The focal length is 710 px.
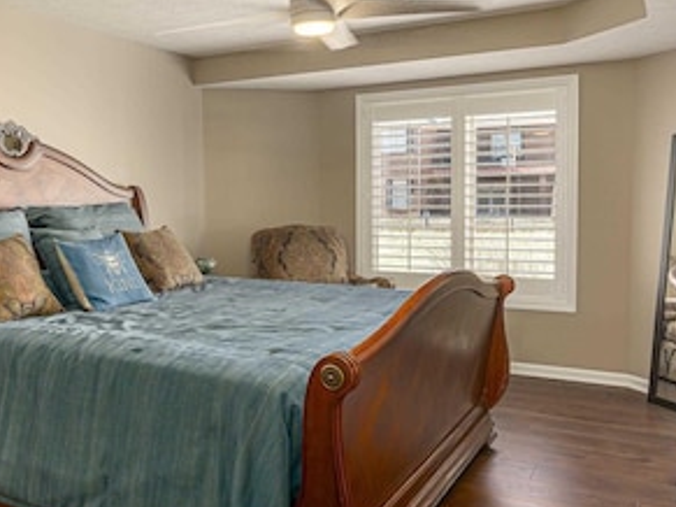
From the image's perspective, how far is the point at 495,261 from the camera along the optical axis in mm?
5612

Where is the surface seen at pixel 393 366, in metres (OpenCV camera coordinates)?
(0.17, 0.38, 2.39)

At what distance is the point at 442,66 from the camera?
5.11m

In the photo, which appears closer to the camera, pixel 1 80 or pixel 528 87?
pixel 1 80

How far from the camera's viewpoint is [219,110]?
571 centimetres

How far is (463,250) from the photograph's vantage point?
5668mm

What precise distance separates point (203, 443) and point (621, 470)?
2.39 meters

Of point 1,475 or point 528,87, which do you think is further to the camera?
point 528,87

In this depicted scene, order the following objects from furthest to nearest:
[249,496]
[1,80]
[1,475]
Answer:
[1,80] > [1,475] > [249,496]

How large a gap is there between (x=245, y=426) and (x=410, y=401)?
0.83 metres

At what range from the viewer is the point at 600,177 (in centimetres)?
529

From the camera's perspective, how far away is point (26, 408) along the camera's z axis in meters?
2.33

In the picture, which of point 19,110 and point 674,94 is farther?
point 674,94

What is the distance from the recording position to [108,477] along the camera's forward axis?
218 cm

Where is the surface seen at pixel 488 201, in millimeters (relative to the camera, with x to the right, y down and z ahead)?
(1094, -380, 5581)

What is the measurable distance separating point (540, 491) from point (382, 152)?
128 inches

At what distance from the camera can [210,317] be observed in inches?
119

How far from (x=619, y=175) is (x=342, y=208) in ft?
6.74

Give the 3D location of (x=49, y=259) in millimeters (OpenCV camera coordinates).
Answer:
(-1411, 28, 3293)

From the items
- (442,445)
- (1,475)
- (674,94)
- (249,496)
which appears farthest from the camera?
(674,94)

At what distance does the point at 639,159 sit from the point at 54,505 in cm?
437

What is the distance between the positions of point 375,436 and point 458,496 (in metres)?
1.13

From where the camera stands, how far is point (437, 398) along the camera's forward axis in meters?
2.99
